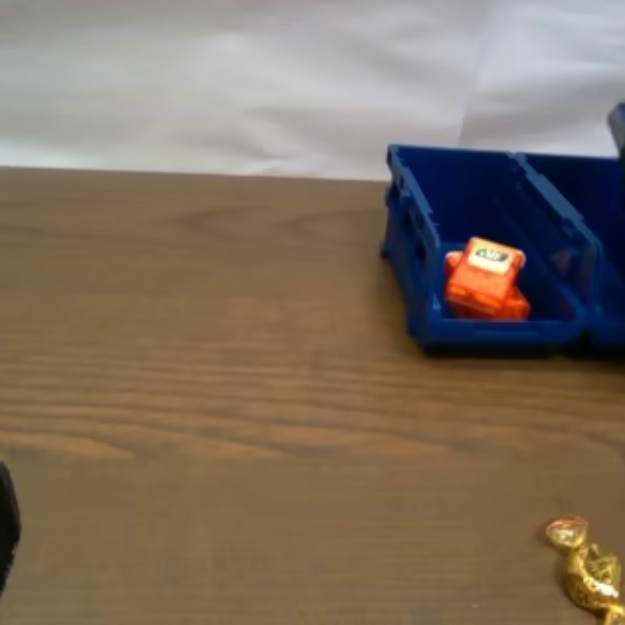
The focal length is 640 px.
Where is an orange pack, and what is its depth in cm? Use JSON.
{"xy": [473, 285], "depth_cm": 39.8}
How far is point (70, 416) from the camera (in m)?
0.336
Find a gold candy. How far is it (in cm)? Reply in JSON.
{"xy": [592, 566], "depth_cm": 27.3}
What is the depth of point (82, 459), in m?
0.312
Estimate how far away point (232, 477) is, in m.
0.310
